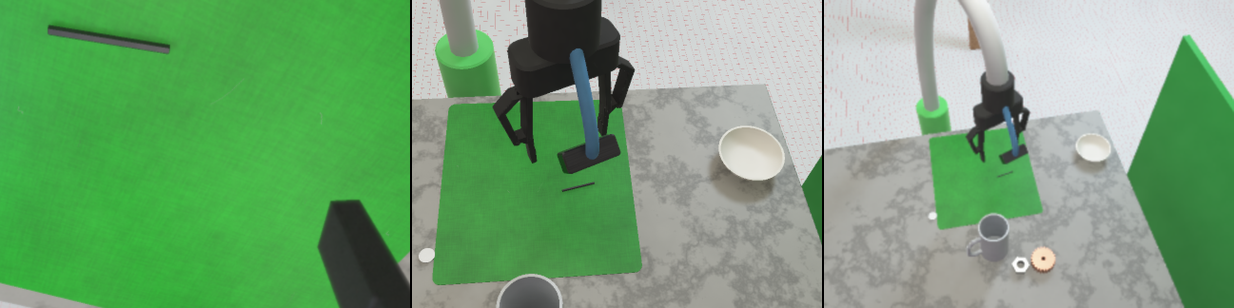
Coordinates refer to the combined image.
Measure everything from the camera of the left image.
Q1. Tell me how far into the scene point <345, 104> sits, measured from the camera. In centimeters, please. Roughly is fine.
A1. It's about 20 centimeters away.

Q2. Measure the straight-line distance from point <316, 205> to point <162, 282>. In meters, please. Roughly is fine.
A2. About 0.09 meters, straight-line.

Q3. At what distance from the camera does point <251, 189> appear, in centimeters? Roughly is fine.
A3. Its depth is about 22 centimeters.

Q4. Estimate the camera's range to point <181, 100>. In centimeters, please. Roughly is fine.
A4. Approximately 19 centimeters.

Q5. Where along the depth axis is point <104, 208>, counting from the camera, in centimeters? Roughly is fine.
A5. 22 centimeters.

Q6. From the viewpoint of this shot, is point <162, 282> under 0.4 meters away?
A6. yes

